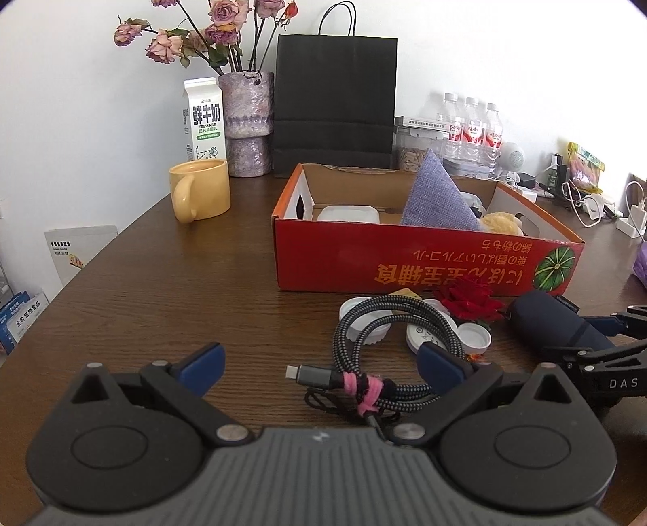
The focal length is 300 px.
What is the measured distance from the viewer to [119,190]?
0.74 metres

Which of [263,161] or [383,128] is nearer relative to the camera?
[383,128]

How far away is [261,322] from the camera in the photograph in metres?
0.24

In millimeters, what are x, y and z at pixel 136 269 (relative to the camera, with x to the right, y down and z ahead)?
(-215, 0, 303)

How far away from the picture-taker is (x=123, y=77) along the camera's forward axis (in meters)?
0.57

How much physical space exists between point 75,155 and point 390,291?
101.5 centimetres

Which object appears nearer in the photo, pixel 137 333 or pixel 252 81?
pixel 137 333

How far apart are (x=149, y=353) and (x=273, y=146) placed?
1.712 feet

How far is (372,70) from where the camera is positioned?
20.28 inches

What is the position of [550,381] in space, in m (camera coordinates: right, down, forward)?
(0.073, 0.035, 0.071)

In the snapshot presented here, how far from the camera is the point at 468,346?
0.20 m

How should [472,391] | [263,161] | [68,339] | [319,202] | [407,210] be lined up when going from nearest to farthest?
[472,391]
[68,339]
[407,210]
[319,202]
[263,161]

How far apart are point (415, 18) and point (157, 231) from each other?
74.0cm

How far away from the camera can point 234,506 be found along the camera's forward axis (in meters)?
0.04

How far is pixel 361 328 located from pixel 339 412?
0.07 metres

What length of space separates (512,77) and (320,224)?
0.79 m

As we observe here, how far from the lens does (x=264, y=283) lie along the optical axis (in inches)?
11.29

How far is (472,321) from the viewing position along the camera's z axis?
22.4 cm

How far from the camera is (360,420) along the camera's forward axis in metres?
0.16

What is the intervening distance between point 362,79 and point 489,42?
41.2 centimetres

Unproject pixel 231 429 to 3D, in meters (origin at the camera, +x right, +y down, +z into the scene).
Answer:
(-0.020, 0.036, 0.059)

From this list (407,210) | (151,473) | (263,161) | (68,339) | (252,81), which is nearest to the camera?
(151,473)

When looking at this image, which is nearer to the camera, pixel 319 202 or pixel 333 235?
pixel 333 235
